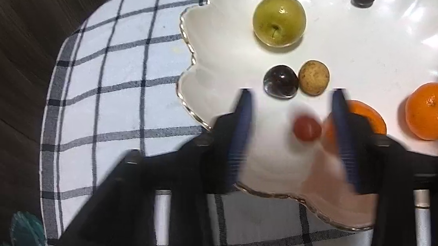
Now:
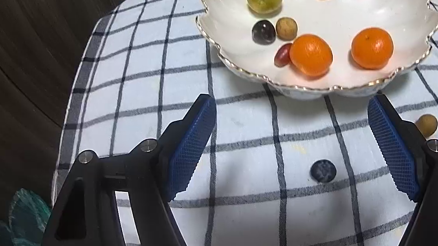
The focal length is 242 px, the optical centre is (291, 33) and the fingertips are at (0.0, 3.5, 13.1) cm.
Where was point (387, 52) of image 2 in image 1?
out of view
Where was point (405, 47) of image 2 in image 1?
out of view
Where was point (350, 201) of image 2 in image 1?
out of view
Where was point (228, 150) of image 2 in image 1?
out of view
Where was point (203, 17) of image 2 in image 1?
[187, 75]
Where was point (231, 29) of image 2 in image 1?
[230, 77]
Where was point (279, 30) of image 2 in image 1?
[303, 83]
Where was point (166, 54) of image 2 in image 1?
[144, 105]
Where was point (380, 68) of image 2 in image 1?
out of view
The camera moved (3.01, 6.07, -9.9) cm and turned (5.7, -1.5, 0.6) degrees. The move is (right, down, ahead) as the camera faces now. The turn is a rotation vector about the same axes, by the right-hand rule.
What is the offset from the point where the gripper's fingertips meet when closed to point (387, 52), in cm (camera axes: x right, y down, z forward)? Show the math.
Same point in image 1: out of view, so can't triangulate
Estimated depth ≈ 23.3 cm
Right of the camera ≈ 9.8 cm
Down from the camera ≈ 1.9 cm
From the fingertips = (right, down, depth) - fingertips = (9.8, 1.9, 23.3) - (0.0, 3.5, 13.1) = (9.8, -1.6, 10.2) cm
Between the fingers? no
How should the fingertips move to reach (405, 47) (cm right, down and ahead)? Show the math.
Same point in image 1: out of view, so can't triangulate
Estimated depth ≈ 24.9 cm
Right of the camera ≈ 12.7 cm
Down from the camera ≈ 1.5 cm
From the fingertips = (right, down, depth) - fingertips = (12.7, 1.5, 24.9) - (0.0, 3.5, 13.1) = (12.7, -2.0, 11.8) cm
Between the fingers? no
